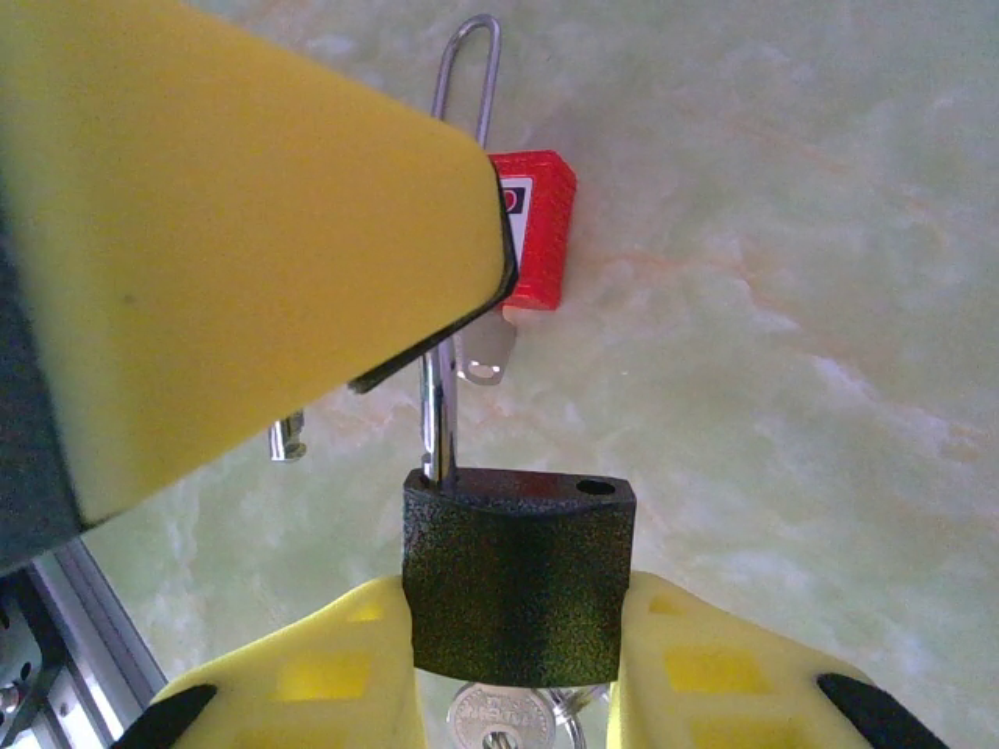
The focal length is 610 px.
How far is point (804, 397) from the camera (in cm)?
16.0
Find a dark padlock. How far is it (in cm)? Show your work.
Pixel: (515, 557)
Edges: (402, 571), (627, 585)
Size in the image = sqrt((627 - 402)^2 + (585 - 571)^2) = 225 px
Real size ≈ 3.1 cm
Distance from the camera = focal length * real size / size in the image = 610 * 3.1 / 225 = 8.4 cm
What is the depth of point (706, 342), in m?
0.173
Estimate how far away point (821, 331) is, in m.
0.159
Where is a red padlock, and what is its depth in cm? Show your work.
Pixel: (539, 180)
Edges: (531, 152), (546, 309)
Size in the image = sqrt((546 - 531)^2 + (309 - 152)^2) = 158 px
Real size ≈ 4.7 cm
Distance from the camera = focal length * real size / size in the image = 610 * 4.7 / 158 = 18.1 cm
